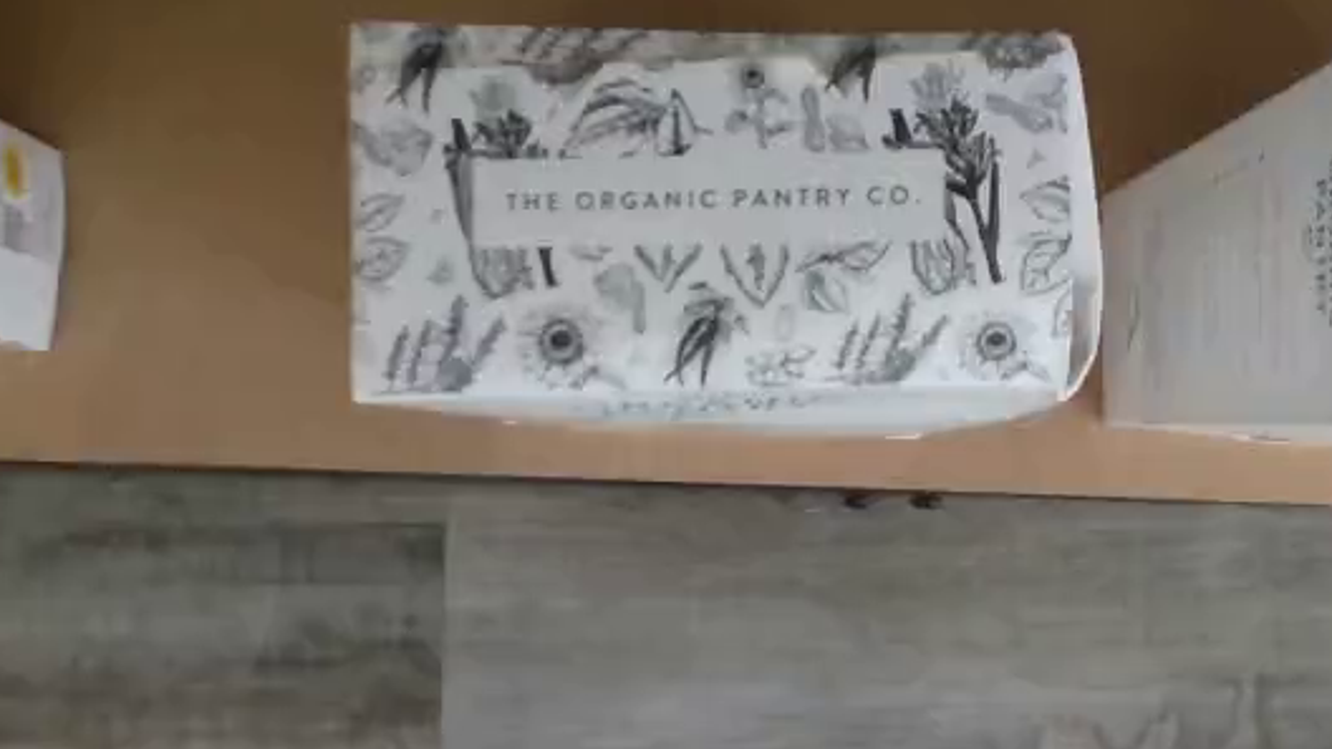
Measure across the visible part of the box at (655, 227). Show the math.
Actual span ~ 12.2 cm
Endpoints: (351, 222), (1097, 236)
Span in pixels = sqrt((1097 - 351)**2 + (236 - 222)**2) = 746 px
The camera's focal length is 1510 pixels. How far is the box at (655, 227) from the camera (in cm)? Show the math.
Distance = focal length * actual span / span in pixels = 1510 * 12.2 / 746 = 24.7 cm
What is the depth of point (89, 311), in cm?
43.8
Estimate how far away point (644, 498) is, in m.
0.506
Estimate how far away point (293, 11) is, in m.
0.443
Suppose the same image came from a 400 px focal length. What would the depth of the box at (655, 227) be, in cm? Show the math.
Distance = focal length * actual span / span in pixels = 400 * 12.2 / 746 = 6.5 cm
